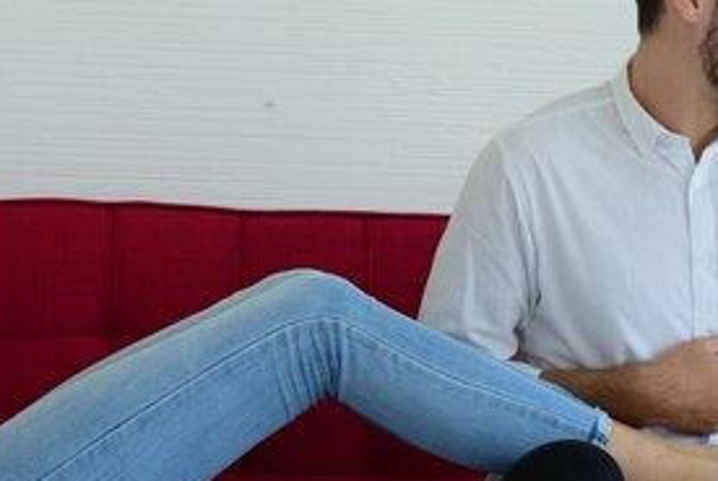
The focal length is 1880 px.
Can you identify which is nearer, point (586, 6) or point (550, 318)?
point (550, 318)

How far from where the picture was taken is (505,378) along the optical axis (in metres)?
2.17

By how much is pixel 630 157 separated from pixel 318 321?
56 cm

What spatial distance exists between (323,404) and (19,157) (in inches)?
28.8

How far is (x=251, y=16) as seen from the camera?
312 cm

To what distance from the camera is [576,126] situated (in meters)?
2.52

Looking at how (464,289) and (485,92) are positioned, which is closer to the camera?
(464,289)

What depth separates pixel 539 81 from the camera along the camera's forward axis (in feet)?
10.4

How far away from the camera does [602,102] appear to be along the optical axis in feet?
8.37

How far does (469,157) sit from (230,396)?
1077 millimetres

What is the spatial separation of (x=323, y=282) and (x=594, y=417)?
350 millimetres

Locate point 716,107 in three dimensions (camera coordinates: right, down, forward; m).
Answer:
(0.48, -0.18, 2.49)

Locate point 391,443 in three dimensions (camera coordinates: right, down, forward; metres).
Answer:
(0.05, 0.29, 2.74)

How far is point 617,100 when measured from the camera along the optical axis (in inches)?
99.8

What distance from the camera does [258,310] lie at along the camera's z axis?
2189mm

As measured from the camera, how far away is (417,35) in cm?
315

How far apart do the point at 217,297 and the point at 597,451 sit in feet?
2.83

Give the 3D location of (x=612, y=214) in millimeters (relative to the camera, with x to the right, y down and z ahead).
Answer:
(334, -34, 2464)

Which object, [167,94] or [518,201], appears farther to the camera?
[167,94]

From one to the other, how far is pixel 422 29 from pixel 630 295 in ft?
2.86

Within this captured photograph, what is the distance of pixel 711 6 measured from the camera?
8.11 ft
